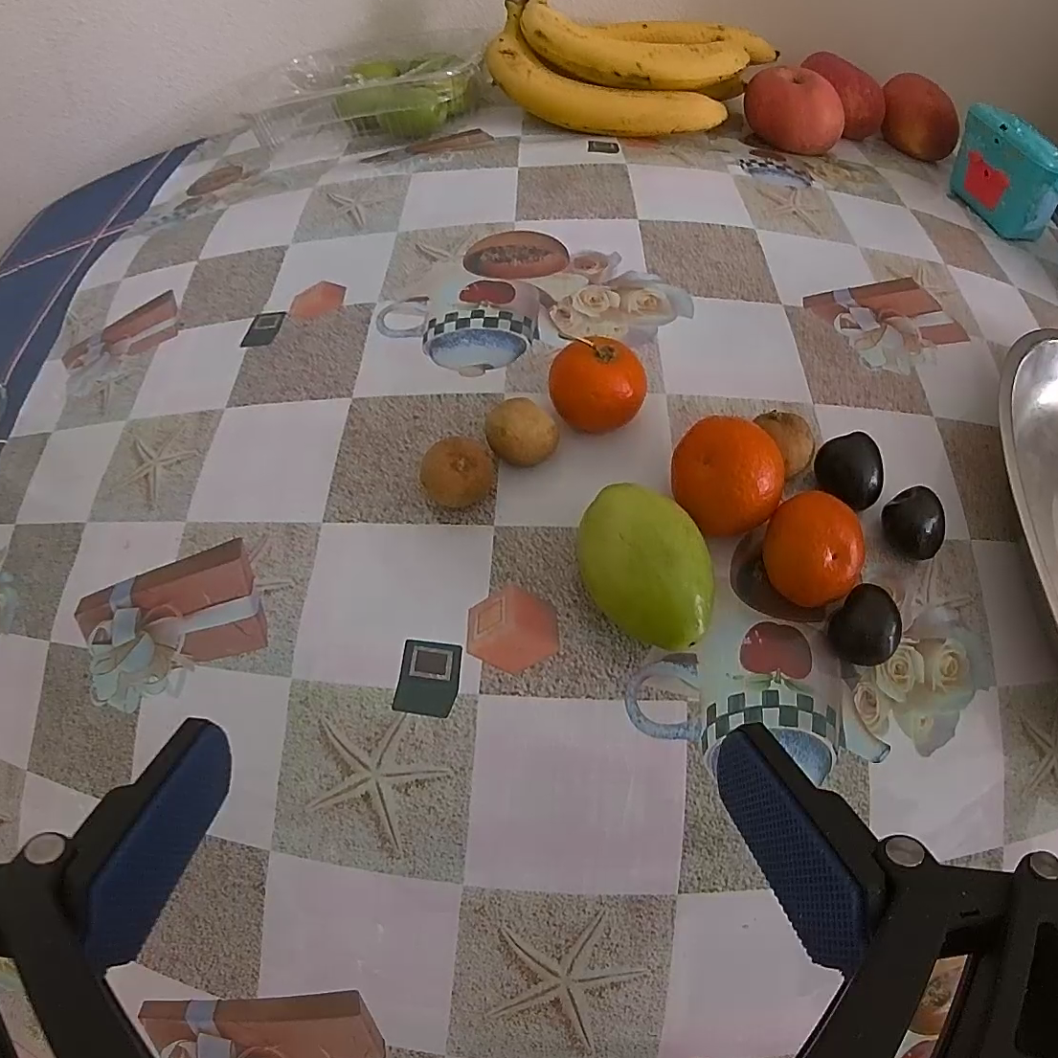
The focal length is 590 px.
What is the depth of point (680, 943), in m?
0.142
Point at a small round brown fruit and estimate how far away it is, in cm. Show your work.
Pixel: (519, 432)
Endpoints: (502, 402), (541, 461)
Apparent size = √((541 - 502)² + (461 - 402)²) = 71 px
Actual size ≈ 2.5 cm
Distance = focal length · actual size / apparent size = 590 · 2.5 / 71 = 20.8 cm
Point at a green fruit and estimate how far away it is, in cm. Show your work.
Pixel: (641, 552)
Endpoints: (584, 513), (709, 617)
Apparent size = √((709 - 584)² + (617 - 513)²) = 163 px
Actual size ≈ 4.9 cm
Distance = focal length · actual size / apparent size = 590 · 4.9 / 163 = 17.7 cm
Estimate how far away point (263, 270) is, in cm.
30.1
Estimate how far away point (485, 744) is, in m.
0.178
